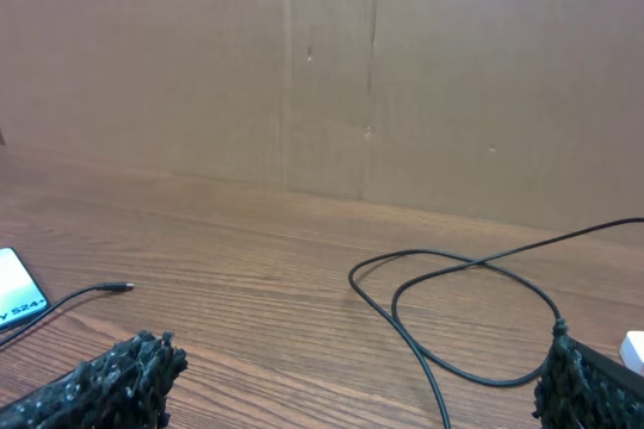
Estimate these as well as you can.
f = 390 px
> tcp to the phone at [14, 302] along the approach axis, how far
Tell me briefly.
0.225 metres or so.
> The phone at [14, 302]: left or right of the hand? Tell me briefly.
Left, no doubt.
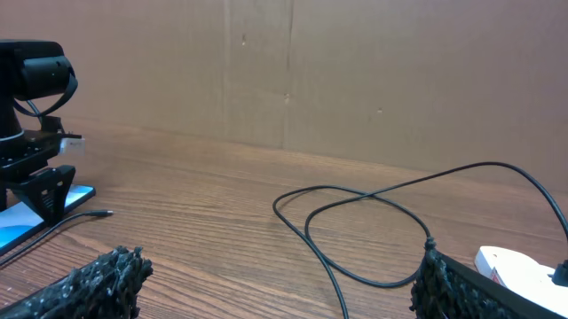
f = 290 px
> tcp to the phone at [22, 224] along the approach axis, how far
Tell me briefly.
0.223 metres or so.
> The phone at [22, 224]: left or right of the hand? Tell me briefly.
Left, no doubt.
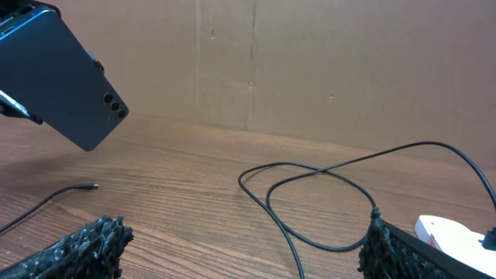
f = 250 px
> tcp to the phone at [54, 81] along the approach axis, how far
Tell me briefly.
0.167 metres or so.
> The phone at [54, 81]: left or right of the hand? Tell me briefly.
Left, no doubt.
